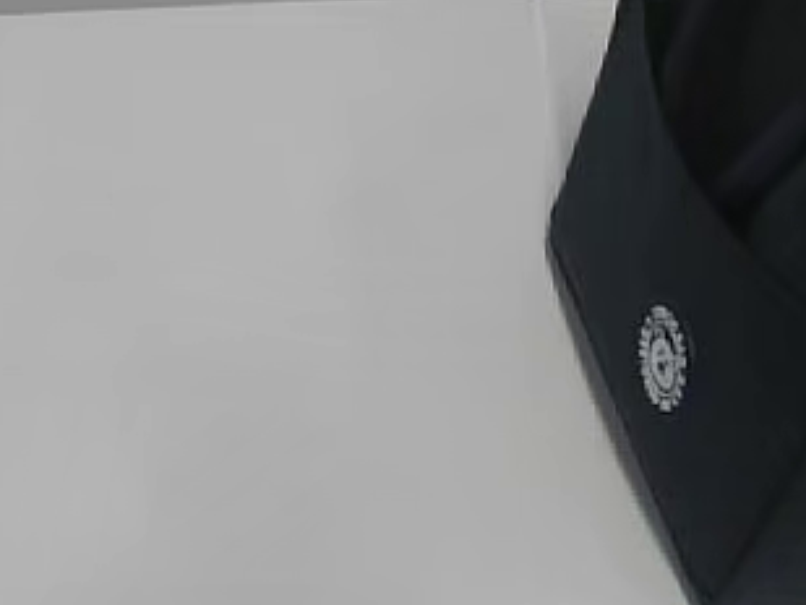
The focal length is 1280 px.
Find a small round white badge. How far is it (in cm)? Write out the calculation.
Location: (666, 355)
Edges: (662, 306), (662, 413)
Span in the image = 413 - 306 = 107 px
True span: about 3.2 cm
Distance = focal length * true span / span in the image = 1280 * 3.2 / 107 = 38.3 cm
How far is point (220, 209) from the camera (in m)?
0.49
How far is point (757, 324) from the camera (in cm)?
33.4
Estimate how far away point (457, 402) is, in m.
0.43
